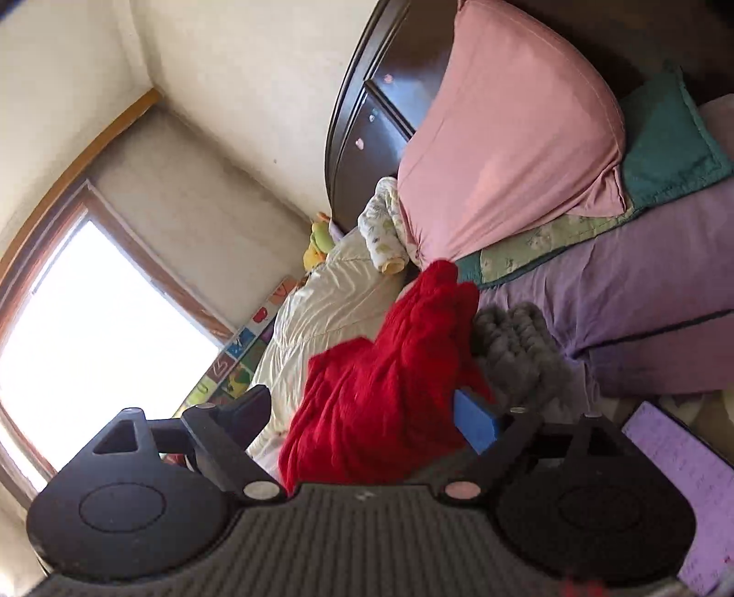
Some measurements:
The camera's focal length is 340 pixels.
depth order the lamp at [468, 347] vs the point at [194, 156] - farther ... Not found.
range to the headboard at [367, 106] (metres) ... 0.75
